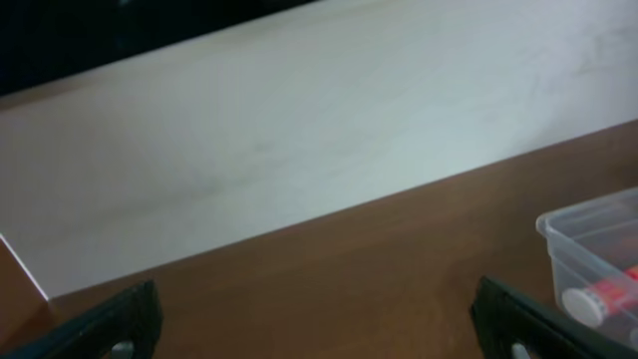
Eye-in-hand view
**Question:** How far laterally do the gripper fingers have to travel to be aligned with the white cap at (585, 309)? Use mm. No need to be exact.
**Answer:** 236 millimeters right

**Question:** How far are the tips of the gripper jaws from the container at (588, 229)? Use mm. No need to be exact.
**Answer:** ~340 millimeters

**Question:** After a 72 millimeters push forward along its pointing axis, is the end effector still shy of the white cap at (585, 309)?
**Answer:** yep

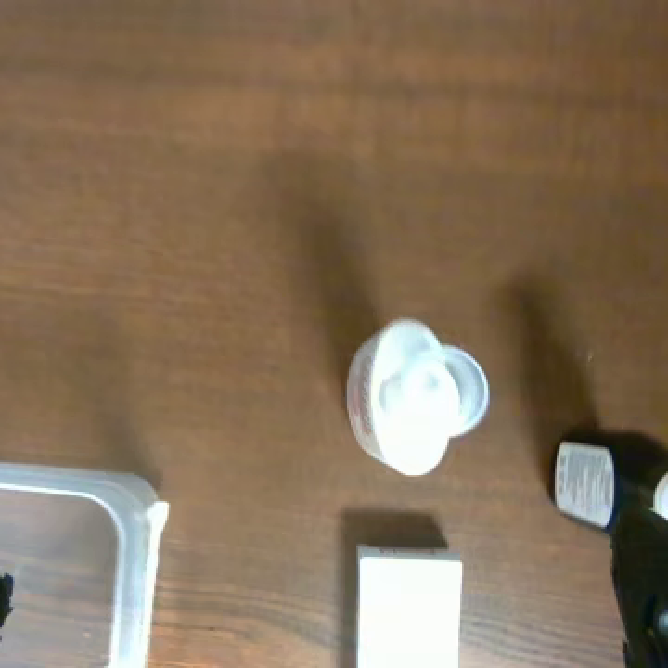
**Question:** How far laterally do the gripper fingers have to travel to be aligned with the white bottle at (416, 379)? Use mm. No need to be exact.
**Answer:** 52 millimeters right

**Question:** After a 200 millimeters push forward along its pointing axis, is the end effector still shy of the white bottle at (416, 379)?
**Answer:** nope

